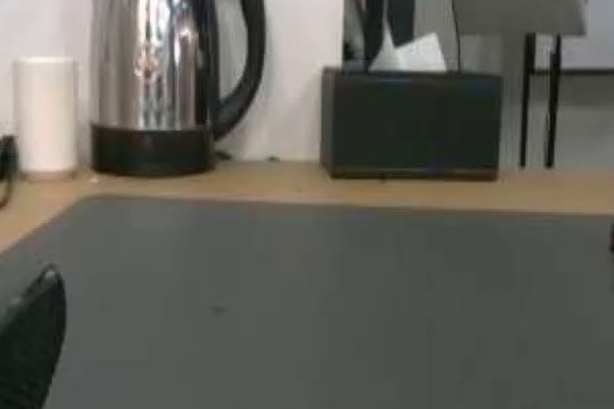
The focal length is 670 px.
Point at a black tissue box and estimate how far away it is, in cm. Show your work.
Pixel: (391, 125)
Endpoints: (322, 122), (500, 129)
Apparent size = √((500 − 322)² + (129 − 122)²) = 178 px
True size ≈ 20.7 cm
Distance from the camera = focal length × true size ÷ apparent size = 670 × 20.7 ÷ 178 = 77.9 cm
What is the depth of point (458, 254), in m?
0.50
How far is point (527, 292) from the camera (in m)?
0.43
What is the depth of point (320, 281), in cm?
43.1
